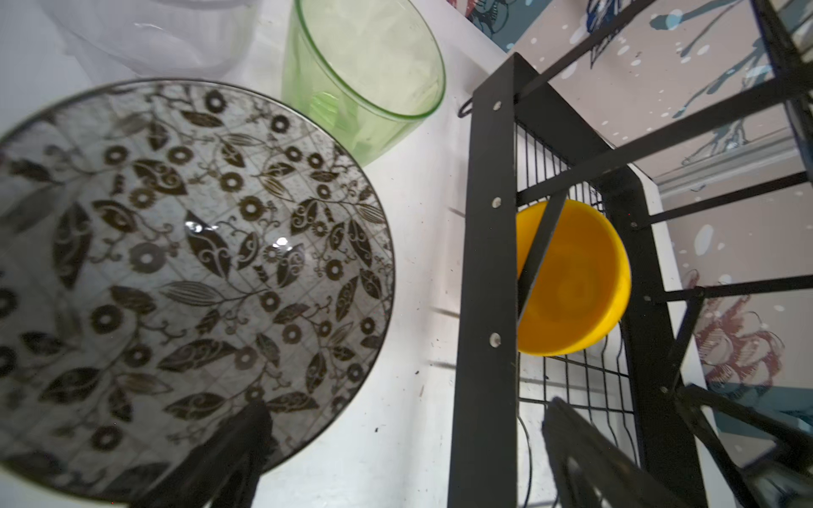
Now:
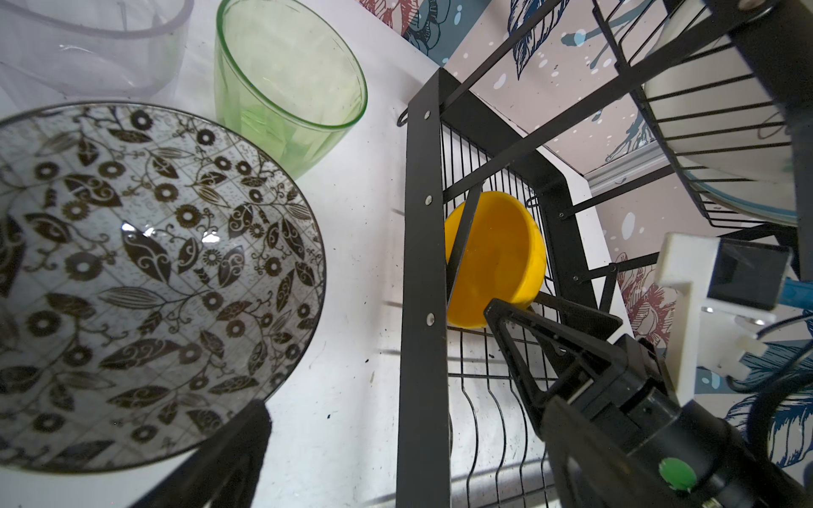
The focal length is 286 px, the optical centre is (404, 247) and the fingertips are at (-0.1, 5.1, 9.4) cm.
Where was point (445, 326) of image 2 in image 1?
[516, 351]
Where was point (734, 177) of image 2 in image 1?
out of view
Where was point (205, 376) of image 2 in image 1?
[260, 387]
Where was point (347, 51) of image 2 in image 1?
[424, 33]
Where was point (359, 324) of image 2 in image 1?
[410, 331]
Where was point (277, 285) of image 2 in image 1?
[337, 291]
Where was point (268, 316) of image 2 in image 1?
[327, 325]
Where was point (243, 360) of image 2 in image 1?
[300, 372]
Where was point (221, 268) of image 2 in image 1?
[280, 266]
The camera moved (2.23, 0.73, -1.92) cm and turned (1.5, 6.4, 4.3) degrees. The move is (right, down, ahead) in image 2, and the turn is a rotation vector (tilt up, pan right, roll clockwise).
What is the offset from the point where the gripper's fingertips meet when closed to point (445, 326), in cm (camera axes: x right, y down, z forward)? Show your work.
Match in image 1: (516, 351)
Lens distortion: small
Corrected for the turn = (516, 351) rotated by (-1.5, -6.4, -4.3) degrees = (489, 348)
Shift in x = 489 − 445 = 44 px
Pixels from centre = 489 − 404 = 85 px
Depth = (focal length × move right − pixels from centre × move ahead) ÷ shift = (286 × 2.23 − 85 × (-1.92)) ÷ 44 = (637.78 − (-163.2)) ÷ 44 = 800.98 ÷ 44 = 18.2 cm
Right of the camera ≈ 2.6 cm
Down from the camera ≈ 4.7 cm
From the fingertips = (right, down, depth) − fingertips = (2.6, 4.7, 18.2) − (-0.1, 5.1, 9.4) = (2.7, -0.4, 8.8) cm
Between the fingers? no
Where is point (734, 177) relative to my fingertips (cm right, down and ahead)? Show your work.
Match in image 1: out of view, so can't triangulate
Estimated depth ≈ 19.1 cm
Right of the camera ≈ 22.1 cm
Down from the camera ≈ -4.4 cm
From the fingertips = (right, down, depth) − fingertips = (22.1, -4.4, 19.1) − (-0.1, 5.1, 9.4) = (22.2, -9.5, 9.7) cm
Between the fingers? no
